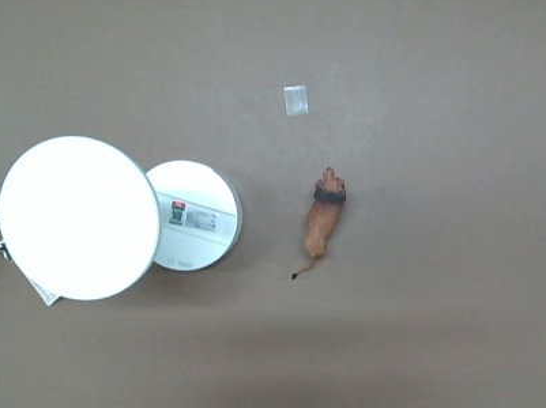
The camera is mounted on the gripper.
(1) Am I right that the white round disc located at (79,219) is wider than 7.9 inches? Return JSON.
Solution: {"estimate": false}
